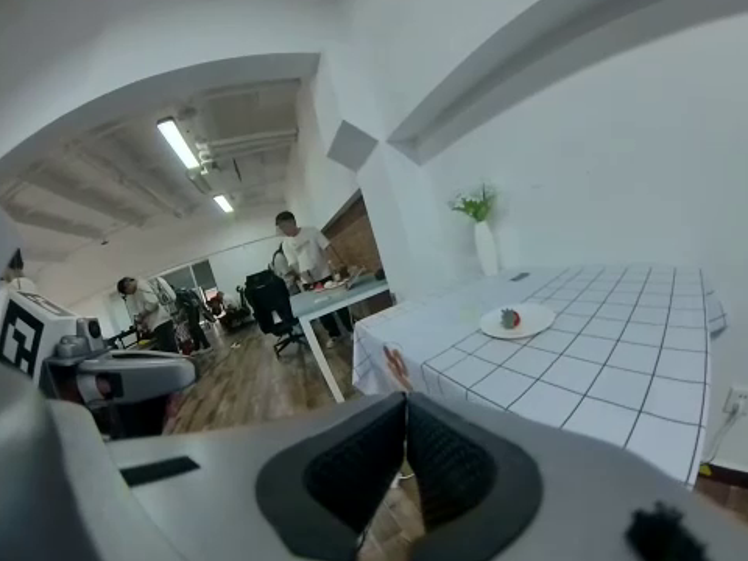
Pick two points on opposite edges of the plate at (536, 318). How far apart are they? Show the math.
Actual span: about 14.5 cm
Opposite edges: (480, 321), (552, 321)
Span in the image = 552 - 480 = 72 px
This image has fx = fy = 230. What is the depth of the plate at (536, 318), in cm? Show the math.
Depth = focal length * actual span / span in the image = 230 * 14.5 / 72 = 46.3 cm
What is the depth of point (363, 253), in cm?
227.0
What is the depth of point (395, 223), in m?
1.170
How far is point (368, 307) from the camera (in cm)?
264.4
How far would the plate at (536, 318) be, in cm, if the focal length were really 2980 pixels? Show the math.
Depth = focal length * actual span / span in the image = 2980 * 14.5 / 72 = 600.1 cm
